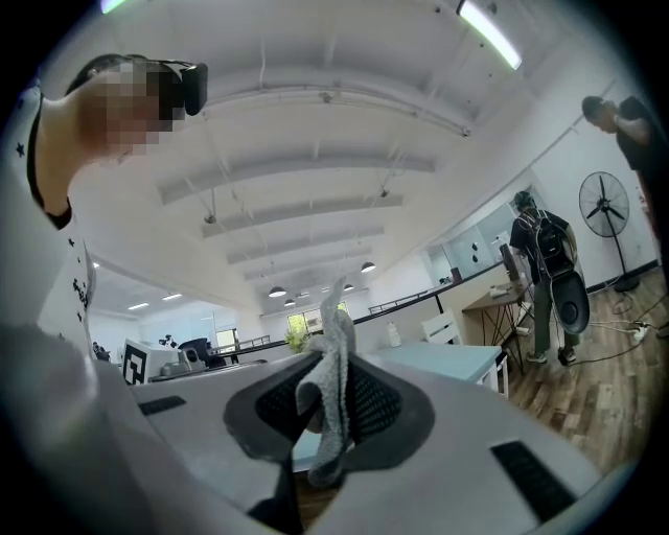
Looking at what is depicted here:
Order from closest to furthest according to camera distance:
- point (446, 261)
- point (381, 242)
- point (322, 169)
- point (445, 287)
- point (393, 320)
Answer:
point (393, 320) → point (445, 287) → point (322, 169) → point (446, 261) → point (381, 242)

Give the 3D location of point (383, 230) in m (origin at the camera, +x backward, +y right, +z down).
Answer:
(-5.906, 1.786, -1.582)

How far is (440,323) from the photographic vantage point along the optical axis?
1109mm

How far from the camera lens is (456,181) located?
9.583 feet

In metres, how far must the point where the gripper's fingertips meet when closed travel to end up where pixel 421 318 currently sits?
1.452

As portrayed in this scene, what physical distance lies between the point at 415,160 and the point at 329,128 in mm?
2270

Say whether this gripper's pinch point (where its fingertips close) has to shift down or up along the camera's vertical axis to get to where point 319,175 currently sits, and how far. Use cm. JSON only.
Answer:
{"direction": "up", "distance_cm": 200.9}

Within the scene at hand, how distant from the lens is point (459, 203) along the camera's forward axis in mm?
3043

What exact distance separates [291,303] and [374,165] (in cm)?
591.8

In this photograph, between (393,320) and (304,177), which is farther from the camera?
(304,177)

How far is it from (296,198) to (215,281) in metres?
3.011

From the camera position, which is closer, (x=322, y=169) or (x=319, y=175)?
(x=322, y=169)

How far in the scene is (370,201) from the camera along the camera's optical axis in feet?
14.051

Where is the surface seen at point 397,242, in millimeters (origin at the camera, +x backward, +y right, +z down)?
(-5556, 2232, -1034)

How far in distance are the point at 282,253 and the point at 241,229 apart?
1.693 meters

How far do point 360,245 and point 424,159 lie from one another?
12.470 ft

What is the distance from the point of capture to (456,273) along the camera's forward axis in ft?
11.070

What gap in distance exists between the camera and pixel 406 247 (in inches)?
204.97

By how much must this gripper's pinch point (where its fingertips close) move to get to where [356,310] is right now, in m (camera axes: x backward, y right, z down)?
(-6.727, 0.878, 1.728)

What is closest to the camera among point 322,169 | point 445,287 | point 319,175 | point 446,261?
point 445,287

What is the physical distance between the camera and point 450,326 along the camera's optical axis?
43.64 inches

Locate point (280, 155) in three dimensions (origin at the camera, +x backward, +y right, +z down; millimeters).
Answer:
(-2191, -944, -1930)

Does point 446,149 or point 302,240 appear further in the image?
point 302,240

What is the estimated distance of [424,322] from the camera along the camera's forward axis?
1.090 meters

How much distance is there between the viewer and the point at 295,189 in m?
3.099

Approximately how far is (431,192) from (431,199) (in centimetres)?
17.4

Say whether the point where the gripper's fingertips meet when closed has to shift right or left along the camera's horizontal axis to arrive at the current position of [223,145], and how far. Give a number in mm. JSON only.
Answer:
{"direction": "left", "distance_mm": 1641}
